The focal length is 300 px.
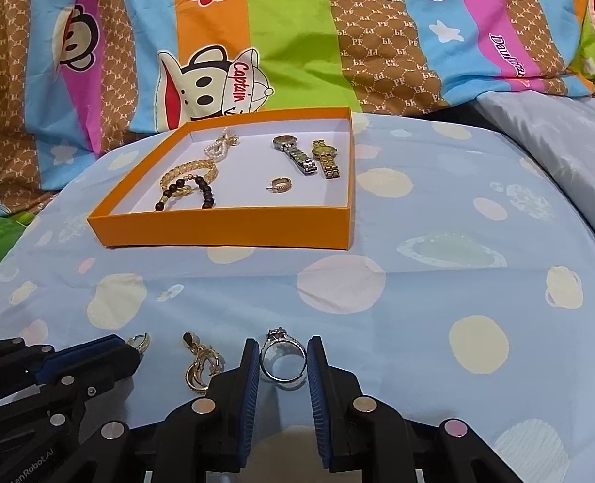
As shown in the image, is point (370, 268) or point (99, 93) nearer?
point (370, 268)

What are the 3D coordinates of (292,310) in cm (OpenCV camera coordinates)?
(-0.3, 3.7, 15.7)

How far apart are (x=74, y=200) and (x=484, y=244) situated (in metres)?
0.448

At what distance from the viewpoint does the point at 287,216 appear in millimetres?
175

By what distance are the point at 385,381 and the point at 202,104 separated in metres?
0.483

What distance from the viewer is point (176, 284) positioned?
0.181m

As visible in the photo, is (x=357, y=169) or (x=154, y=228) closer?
(x=154, y=228)

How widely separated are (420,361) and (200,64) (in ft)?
1.748

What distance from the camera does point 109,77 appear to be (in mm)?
492

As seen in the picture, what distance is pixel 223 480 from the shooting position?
3.65 inches

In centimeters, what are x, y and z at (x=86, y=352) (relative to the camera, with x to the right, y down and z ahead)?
(-10.8, 5.3, 11.7)

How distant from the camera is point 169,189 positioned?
25.2 centimetres

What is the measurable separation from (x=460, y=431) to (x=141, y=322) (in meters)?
0.173

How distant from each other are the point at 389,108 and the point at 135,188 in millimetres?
382

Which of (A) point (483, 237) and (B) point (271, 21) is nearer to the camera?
(A) point (483, 237)

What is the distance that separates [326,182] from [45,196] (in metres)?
0.619

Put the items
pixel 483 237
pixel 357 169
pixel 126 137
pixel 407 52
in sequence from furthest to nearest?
1. pixel 126 137
2. pixel 407 52
3. pixel 357 169
4. pixel 483 237

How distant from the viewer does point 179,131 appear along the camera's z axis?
0.336 m

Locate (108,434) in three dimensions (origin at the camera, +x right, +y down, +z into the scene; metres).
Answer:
(-0.049, 0.049, 0.054)

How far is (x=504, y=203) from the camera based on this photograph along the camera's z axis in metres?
0.206

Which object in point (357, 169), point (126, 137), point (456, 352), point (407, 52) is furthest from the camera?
point (126, 137)

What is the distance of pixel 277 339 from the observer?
0.446 feet

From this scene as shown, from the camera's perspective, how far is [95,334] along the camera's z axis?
0.158m
